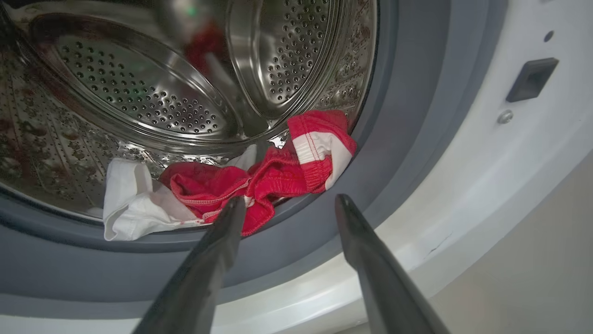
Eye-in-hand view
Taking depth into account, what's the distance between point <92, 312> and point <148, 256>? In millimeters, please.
About 56 mm.
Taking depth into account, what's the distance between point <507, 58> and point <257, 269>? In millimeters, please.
About 210 mm.
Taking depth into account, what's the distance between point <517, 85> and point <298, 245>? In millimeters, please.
About 170 mm.
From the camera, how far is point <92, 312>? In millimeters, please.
About 170 mm.
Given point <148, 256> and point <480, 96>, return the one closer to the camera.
Point <480, 96>.
